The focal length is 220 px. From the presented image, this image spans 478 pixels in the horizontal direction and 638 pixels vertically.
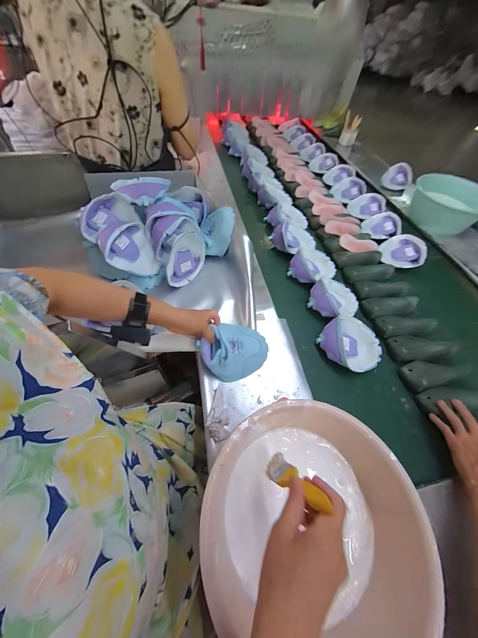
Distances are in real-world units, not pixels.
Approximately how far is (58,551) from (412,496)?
424 millimetres

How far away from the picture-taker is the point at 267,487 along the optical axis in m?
0.360

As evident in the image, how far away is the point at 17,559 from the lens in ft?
0.464

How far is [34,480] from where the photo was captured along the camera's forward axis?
0.162 meters

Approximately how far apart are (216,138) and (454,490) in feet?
6.883

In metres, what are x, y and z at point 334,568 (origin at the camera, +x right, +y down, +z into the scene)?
(0.088, 0.229, 0.200)

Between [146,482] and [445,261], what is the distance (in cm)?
117.4

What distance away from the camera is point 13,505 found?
149mm

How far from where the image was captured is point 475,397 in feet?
1.679

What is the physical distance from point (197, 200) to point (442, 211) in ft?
3.565

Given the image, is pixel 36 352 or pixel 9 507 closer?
pixel 9 507

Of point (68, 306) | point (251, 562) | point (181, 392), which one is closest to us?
point (251, 562)

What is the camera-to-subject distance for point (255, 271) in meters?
0.728

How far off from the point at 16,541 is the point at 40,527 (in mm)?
12

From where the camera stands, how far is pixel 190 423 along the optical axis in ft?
1.590

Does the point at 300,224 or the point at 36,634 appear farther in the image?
the point at 300,224

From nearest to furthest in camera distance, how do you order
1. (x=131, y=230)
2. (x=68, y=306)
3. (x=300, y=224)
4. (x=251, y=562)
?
(x=251, y=562)
(x=68, y=306)
(x=131, y=230)
(x=300, y=224)

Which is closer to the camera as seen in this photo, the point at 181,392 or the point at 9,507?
the point at 9,507

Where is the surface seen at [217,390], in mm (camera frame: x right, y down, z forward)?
(-47, 160, 485)

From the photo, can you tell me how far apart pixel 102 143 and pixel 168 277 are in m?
0.571

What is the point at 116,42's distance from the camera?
0.571m

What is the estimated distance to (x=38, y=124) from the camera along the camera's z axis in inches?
65.14

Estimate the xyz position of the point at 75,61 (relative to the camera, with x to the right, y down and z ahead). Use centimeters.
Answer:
(-45.4, -71.2, 60.2)
